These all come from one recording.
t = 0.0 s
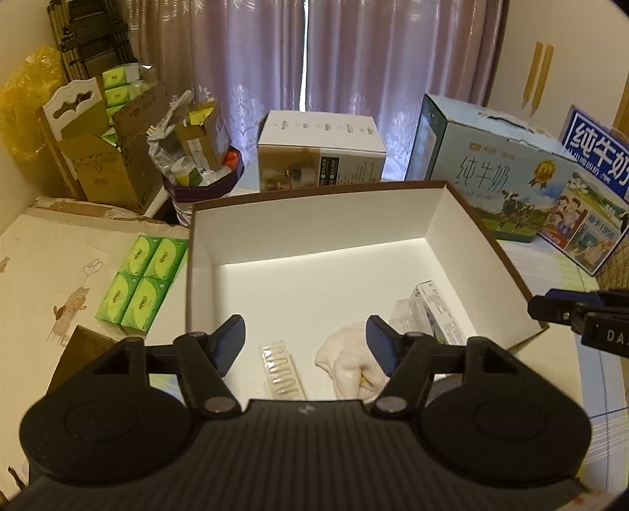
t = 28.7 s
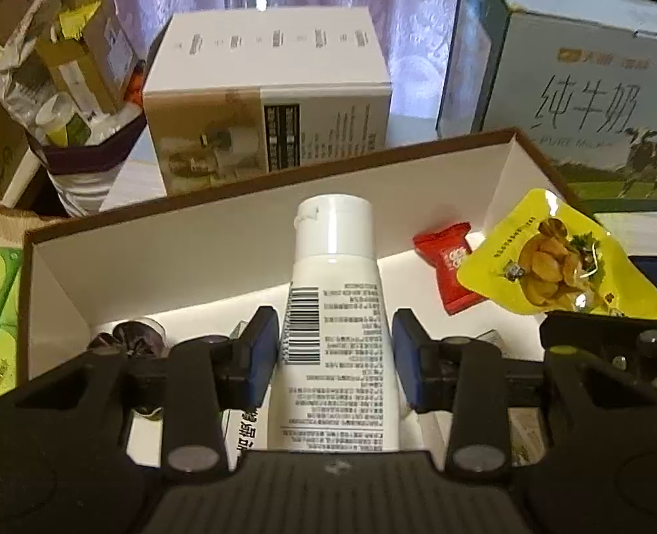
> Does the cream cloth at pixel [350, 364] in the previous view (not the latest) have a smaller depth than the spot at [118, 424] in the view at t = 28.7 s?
nope
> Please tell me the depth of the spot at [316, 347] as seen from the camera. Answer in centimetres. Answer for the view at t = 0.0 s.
33.7 centimetres
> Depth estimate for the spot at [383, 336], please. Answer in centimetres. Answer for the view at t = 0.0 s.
11.5 centimetres
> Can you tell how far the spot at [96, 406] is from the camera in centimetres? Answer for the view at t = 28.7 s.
7.4 centimetres
